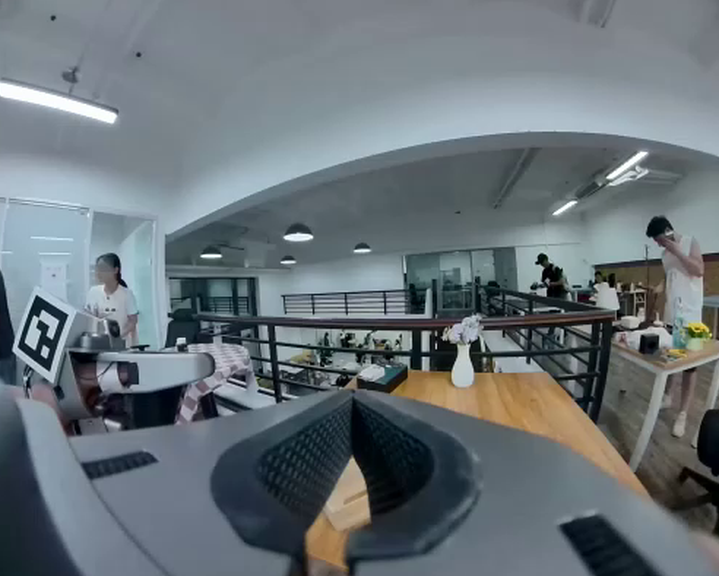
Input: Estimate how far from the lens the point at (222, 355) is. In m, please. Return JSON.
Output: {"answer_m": 1.52}
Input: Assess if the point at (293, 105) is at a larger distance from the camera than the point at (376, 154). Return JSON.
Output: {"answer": true}
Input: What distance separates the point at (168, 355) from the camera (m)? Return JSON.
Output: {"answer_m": 0.16}
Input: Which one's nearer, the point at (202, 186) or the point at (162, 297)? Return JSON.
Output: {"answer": "point at (202, 186)"}
